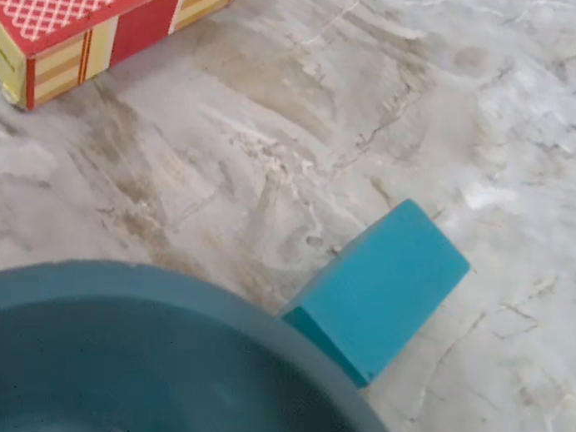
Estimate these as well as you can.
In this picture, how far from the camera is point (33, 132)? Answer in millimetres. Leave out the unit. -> 157
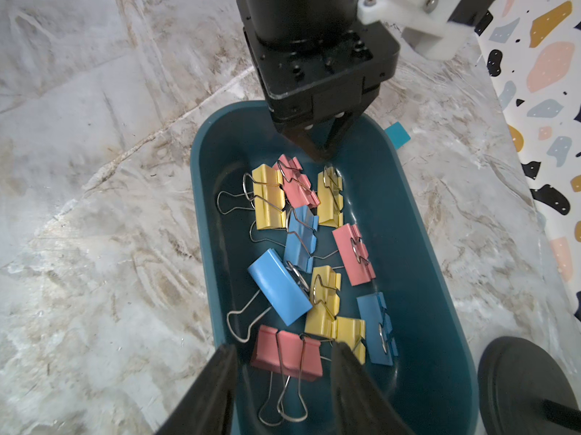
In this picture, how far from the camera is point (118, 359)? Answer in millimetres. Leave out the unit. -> 164
